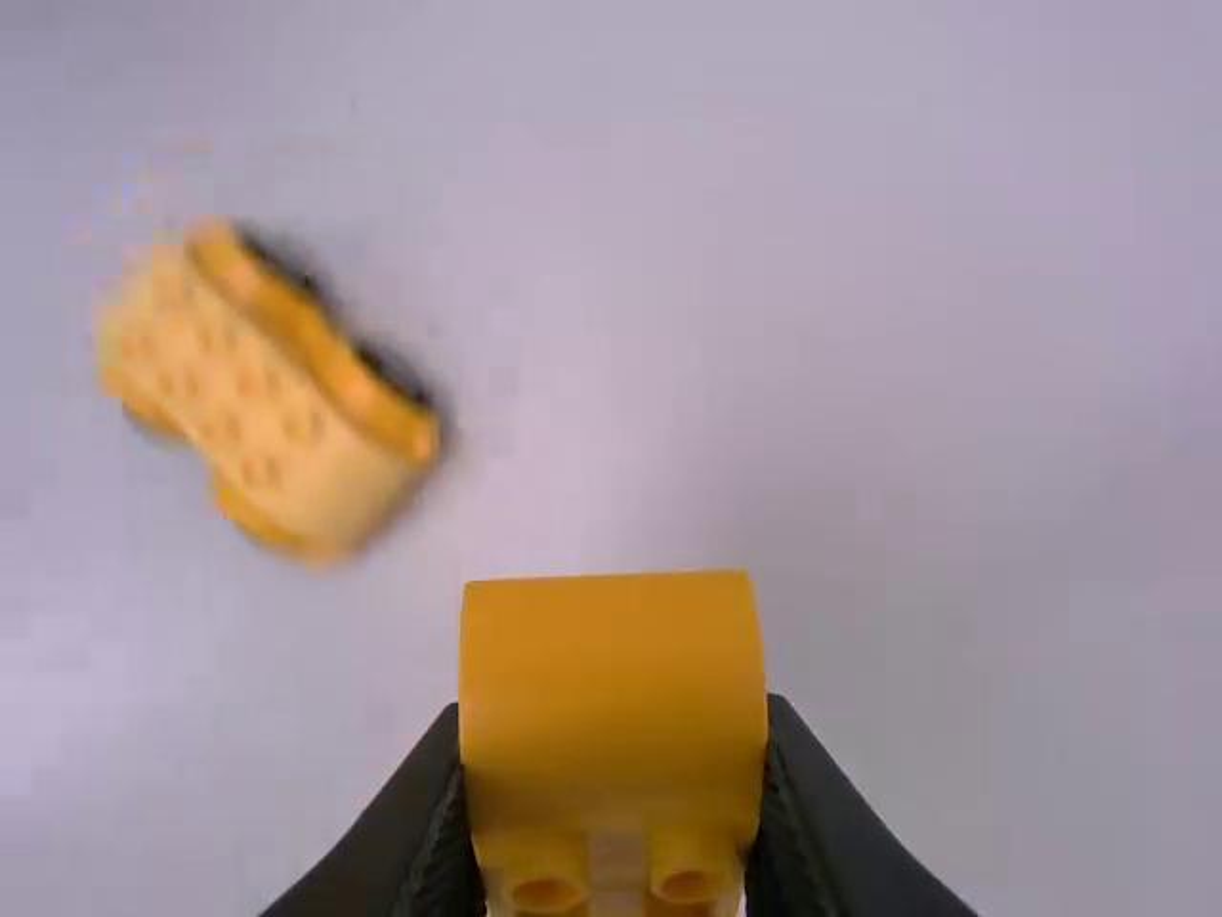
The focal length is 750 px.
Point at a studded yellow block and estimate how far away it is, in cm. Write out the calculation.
Position in the image: (222, 358)
Edges: (134, 275), (384, 517)
Apparent span = sqrt((384 - 134)^2 + (517 - 275)^2) = 348 px
Physical span: about 9.2 cm
Depth = focal length * physical span / apparent span = 750 * 9.2 / 348 = 19.8 cm
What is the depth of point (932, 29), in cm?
21.5
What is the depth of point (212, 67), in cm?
23.9
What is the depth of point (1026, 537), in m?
0.210
